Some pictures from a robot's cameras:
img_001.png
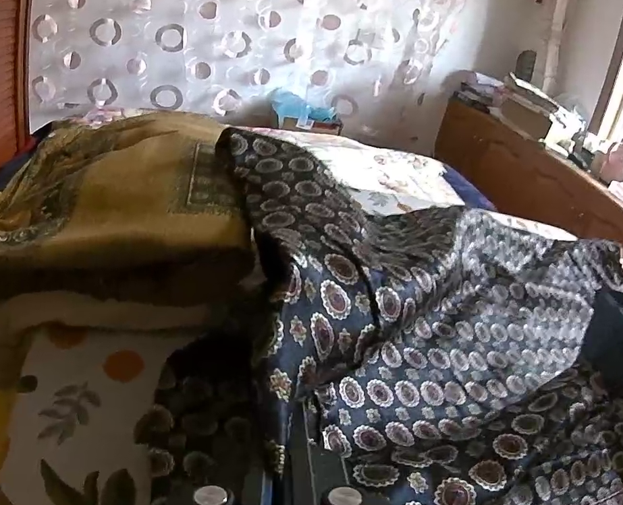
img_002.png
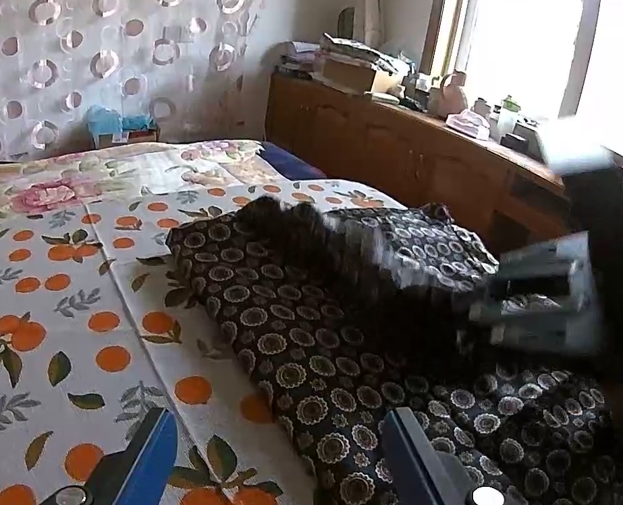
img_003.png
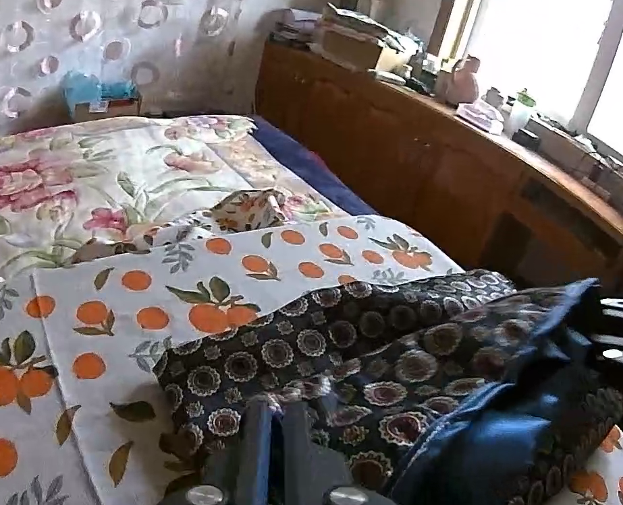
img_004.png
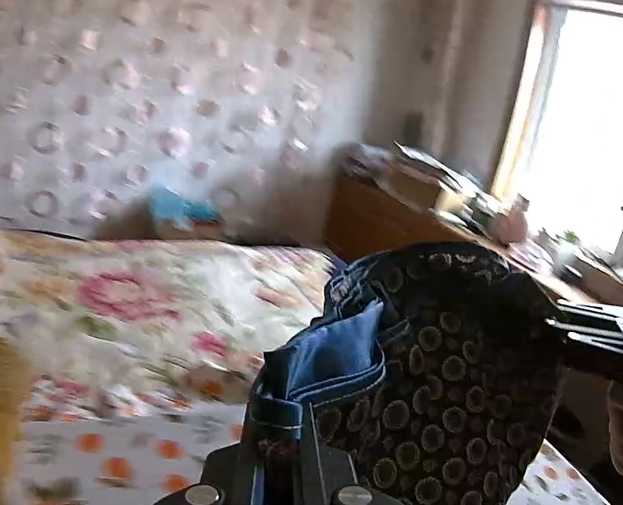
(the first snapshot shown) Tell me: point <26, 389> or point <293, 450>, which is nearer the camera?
point <293, 450>

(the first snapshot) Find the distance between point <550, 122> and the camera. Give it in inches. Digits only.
65.1

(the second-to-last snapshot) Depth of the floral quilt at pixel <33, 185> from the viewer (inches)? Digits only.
30.2

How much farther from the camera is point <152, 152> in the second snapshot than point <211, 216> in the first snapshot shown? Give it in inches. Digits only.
44.0

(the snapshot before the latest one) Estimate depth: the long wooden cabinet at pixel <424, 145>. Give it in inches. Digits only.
58.7

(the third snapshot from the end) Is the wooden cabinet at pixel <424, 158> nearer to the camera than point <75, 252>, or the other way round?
point <75, 252>

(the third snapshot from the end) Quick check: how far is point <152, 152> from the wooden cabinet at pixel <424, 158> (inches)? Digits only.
40.0

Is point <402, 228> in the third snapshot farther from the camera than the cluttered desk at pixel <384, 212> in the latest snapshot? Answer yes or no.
no

